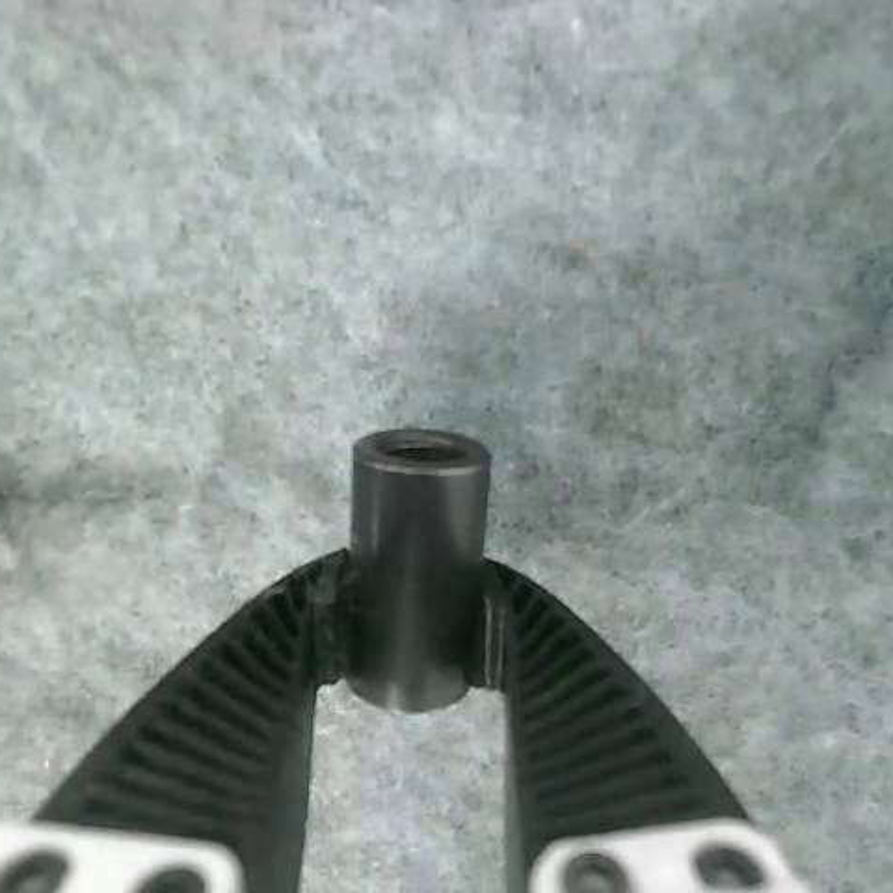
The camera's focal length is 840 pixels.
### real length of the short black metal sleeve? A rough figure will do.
4 cm

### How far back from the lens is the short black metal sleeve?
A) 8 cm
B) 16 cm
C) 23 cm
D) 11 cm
D)

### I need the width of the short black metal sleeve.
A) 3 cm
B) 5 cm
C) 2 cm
C)

